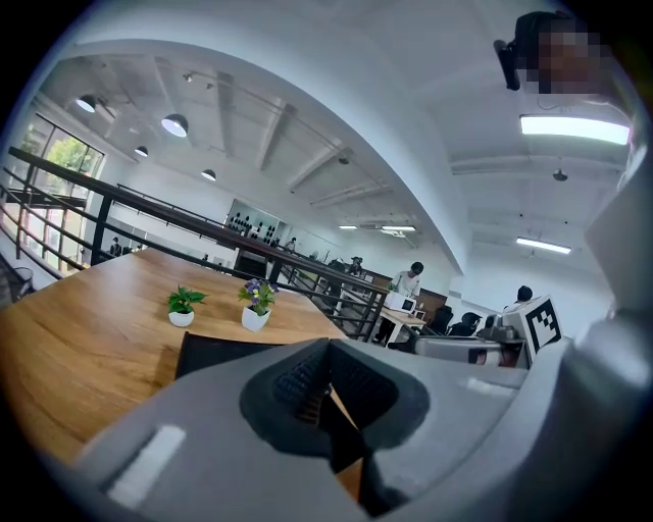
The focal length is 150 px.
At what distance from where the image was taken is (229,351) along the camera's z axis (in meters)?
0.222

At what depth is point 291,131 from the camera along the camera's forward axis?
9.283 feet

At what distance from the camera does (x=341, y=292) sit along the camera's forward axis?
2584mm

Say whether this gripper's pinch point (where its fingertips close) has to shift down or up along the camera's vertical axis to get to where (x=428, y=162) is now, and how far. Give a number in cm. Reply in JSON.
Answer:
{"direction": "up", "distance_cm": 139.5}

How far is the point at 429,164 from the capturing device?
5.433ft

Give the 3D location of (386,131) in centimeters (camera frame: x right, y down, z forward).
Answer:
(58.8, -132.8, 122.1)

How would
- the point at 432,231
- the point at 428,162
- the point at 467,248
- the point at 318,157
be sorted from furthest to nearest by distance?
1. the point at 318,157
2. the point at 467,248
3. the point at 432,231
4. the point at 428,162

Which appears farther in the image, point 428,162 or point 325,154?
point 325,154

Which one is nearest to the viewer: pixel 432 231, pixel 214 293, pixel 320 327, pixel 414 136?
pixel 214 293

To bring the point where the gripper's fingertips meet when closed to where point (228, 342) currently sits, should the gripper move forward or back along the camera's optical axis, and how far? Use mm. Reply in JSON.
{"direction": "forward", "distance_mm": 131}

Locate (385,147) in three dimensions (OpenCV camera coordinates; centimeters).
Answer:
(55.4, -111.6, 123.9)

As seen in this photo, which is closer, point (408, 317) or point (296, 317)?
point (296, 317)

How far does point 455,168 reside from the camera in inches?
75.07

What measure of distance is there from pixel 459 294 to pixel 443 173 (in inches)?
115.98

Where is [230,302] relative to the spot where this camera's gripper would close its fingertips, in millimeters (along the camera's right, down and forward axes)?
(-375, 98, 403)

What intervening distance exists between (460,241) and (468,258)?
1064 millimetres

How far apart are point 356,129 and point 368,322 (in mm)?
1926

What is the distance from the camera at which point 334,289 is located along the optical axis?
2.746 metres

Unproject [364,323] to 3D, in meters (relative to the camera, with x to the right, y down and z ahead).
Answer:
(0.435, 0.730, 1.722)

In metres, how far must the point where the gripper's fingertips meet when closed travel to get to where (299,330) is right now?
0.500

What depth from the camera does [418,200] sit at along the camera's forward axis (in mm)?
1602

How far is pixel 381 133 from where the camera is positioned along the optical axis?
119.1 cm

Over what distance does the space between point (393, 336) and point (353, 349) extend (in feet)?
6.174

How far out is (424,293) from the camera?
3.839 meters

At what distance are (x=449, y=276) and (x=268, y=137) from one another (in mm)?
5879

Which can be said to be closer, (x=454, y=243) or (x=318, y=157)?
(x=454, y=243)

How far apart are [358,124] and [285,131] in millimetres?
2903
